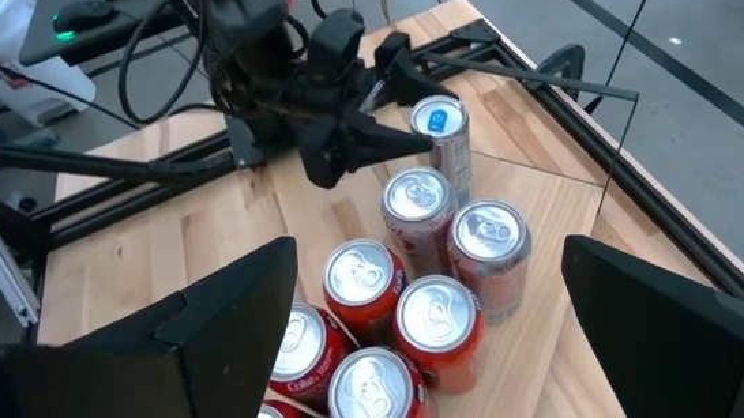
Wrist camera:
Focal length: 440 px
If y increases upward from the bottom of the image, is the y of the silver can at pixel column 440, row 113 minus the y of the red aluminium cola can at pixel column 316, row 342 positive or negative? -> positive
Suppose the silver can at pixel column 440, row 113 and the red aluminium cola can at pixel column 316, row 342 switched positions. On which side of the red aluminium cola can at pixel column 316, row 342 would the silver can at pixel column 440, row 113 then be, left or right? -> left
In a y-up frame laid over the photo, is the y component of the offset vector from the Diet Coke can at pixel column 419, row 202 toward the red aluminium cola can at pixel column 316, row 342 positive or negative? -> negative
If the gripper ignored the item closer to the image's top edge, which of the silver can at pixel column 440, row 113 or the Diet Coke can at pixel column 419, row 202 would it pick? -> the Diet Coke can
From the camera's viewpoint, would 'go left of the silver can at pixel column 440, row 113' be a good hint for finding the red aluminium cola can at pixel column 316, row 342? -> yes
